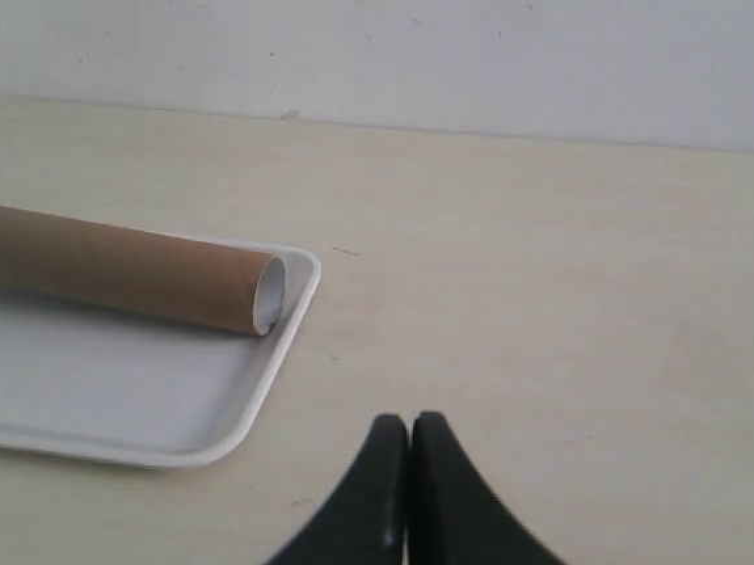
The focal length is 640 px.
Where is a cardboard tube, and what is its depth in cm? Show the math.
Location: (173, 278)
Edge pixels: (129, 311), (143, 232)
Span in the image = √((143 - 129)² + (311 - 232)²) = 80 px
Actual span ≈ 4.9 cm
Depth = focal length × actual span / span in the image = 640 × 4.9 / 80 = 39.2 cm
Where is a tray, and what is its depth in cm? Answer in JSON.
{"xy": [104, 386], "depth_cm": 36.7}
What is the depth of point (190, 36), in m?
0.65
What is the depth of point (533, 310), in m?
0.43
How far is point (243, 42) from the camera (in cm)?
65.0
